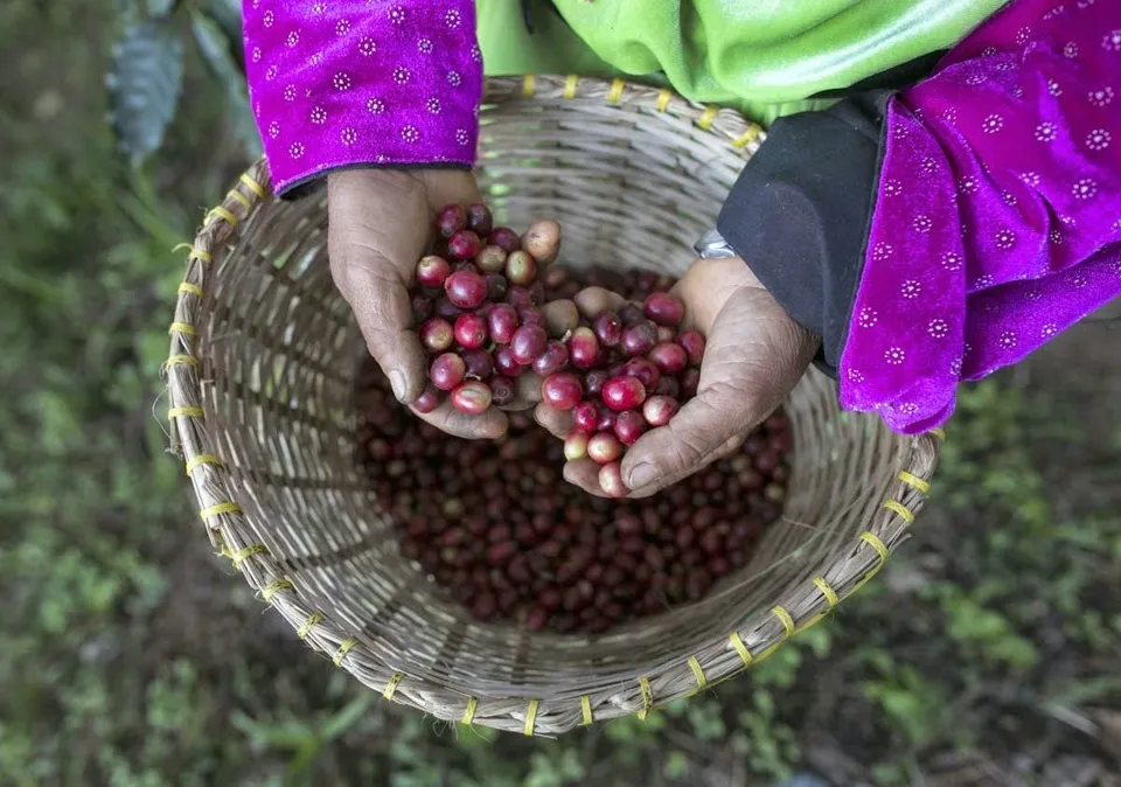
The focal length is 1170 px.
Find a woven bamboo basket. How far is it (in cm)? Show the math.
Location: (331, 514)
Endpoints: (173, 362), (914, 514)
Span in the image = sqrt((914 - 173)^2 + (514 - 362)^2) = 756 px
True span: about 37.0 cm
Distance from the camera = focal length * true span / span in the image = 1170 * 37.0 / 756 = 57.3 cm
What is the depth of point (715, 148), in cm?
57.9
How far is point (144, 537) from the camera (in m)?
0.760
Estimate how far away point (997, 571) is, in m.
0.715
